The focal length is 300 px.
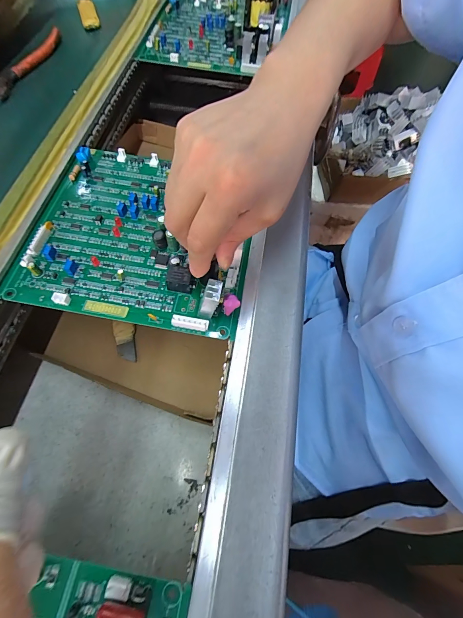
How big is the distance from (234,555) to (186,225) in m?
0.184

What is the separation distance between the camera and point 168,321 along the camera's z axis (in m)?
0.229

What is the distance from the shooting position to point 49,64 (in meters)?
0.364

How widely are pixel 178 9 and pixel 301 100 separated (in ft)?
1.479

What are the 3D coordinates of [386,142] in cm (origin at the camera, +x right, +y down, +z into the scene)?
(30.6, -32.8, 59.9)

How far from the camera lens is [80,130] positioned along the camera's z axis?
309 mm

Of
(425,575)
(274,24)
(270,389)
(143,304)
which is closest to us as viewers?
(270,389)

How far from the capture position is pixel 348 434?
0.296 m

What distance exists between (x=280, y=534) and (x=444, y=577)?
84.5 centimetres

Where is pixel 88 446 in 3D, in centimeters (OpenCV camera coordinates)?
(-13.4, 12.8, 28.0)

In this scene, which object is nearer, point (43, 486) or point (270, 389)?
point (270, 389)

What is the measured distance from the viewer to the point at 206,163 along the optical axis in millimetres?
154

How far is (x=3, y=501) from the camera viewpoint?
0.094m

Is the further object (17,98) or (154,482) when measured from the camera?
(17,98)

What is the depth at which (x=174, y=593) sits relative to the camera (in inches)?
6.41

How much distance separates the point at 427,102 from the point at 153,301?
2.317 feet

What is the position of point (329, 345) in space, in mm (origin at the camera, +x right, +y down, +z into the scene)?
(101, 38, 315)

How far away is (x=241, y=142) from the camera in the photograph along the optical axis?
6.14 inches

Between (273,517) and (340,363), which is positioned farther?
(340,363)

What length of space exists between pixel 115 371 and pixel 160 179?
0.198m

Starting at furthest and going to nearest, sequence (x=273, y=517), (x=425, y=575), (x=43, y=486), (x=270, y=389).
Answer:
1. (x=425, y=575)
2. (x=43, y=486)
3. (x=270, y=389)
4. (x=273, y=517)

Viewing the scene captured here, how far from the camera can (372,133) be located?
61.3 cm
